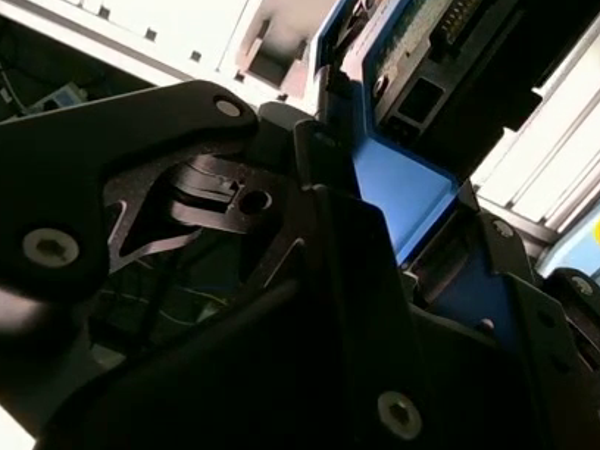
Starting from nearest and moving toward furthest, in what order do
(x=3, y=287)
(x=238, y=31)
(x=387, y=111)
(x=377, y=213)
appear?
(x=3, y=287) < (x=377, y=213) < (x=387, y=111) < (x=238, y=31)

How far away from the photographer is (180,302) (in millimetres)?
1774

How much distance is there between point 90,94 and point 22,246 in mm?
1469

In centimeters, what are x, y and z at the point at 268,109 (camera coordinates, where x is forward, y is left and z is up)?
(12.5, 0.7, 2.5)

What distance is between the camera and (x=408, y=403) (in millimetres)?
70

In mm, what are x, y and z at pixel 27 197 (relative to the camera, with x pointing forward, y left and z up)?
(75, 34, 4)

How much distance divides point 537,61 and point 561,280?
1.82 inches

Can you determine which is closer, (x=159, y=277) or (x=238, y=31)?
(x=238, y=31)

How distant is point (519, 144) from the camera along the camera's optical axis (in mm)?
507

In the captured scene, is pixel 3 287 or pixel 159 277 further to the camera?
pixel 159 277

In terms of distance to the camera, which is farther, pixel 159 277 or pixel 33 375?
pixel 159 277

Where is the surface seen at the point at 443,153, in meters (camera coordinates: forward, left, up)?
(0.127, -0.032, 0.016)

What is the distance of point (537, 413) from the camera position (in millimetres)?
80

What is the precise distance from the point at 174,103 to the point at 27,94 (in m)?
1.499

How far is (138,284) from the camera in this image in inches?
68.85

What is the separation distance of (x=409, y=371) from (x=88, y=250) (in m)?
0.042

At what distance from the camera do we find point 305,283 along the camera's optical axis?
8.8cm

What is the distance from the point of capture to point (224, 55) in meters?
0.481

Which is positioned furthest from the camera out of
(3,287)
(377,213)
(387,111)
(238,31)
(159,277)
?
(159,277)

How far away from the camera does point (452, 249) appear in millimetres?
129

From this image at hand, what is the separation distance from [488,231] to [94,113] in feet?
0.265

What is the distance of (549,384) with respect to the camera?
8.4cm

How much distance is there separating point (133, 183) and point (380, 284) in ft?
0.134
